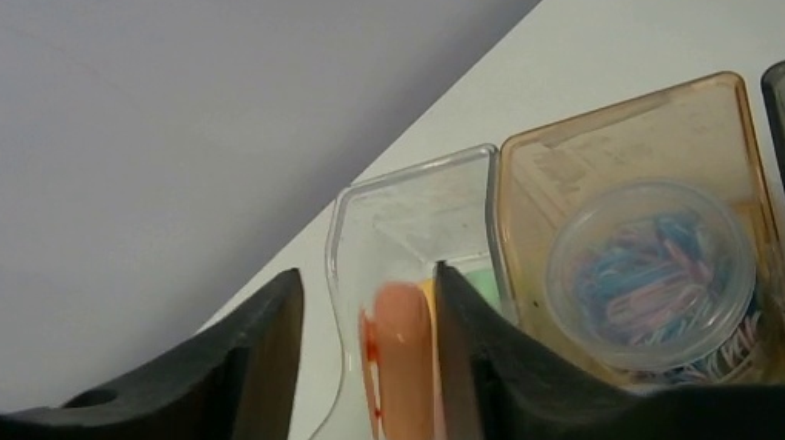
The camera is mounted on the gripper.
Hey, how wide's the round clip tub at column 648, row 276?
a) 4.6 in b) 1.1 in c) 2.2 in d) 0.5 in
c
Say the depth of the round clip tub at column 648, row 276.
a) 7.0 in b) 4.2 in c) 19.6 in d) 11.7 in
a
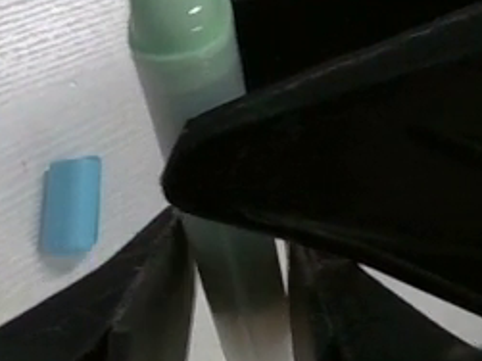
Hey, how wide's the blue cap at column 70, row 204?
0.9 in
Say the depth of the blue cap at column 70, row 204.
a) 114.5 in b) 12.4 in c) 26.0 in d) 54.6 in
b
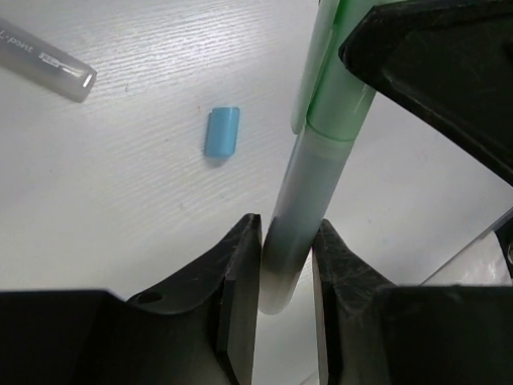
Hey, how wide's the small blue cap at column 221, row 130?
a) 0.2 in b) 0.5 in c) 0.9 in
c
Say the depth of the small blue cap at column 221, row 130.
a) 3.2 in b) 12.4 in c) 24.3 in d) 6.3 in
b
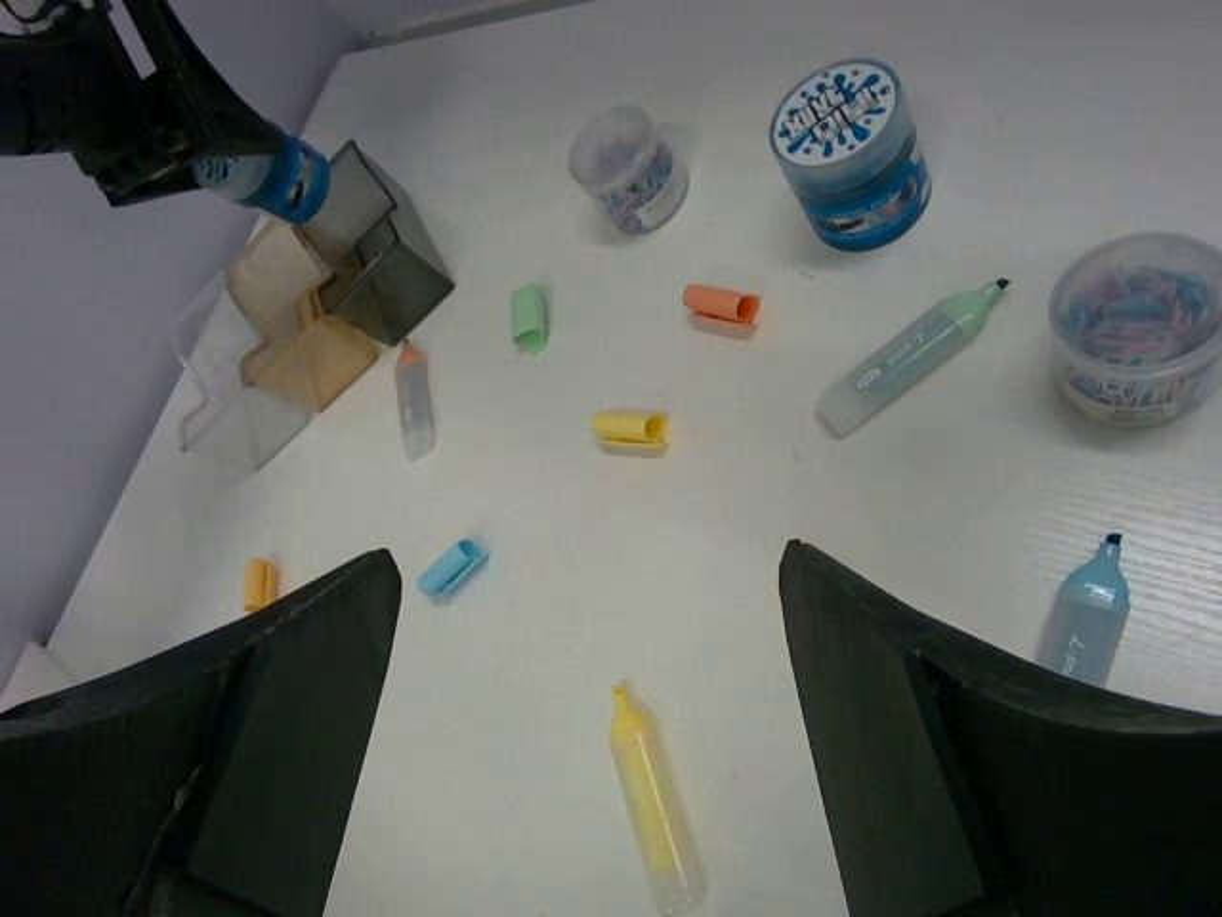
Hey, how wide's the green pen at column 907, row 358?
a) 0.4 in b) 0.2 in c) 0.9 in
c
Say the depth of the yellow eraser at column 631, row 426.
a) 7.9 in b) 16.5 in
b
